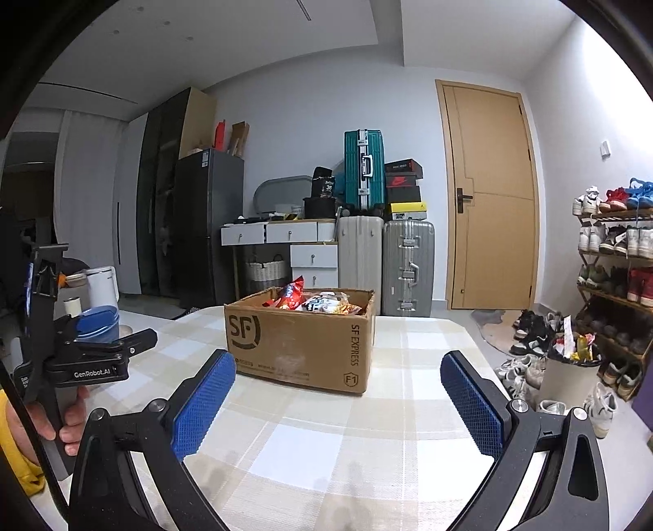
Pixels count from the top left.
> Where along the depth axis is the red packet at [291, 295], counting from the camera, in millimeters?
356
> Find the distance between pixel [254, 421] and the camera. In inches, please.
9.9
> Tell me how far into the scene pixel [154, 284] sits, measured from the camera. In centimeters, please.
250.1
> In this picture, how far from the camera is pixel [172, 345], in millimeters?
431
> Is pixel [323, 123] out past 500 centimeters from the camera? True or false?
false
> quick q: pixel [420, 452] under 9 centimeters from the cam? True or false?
false
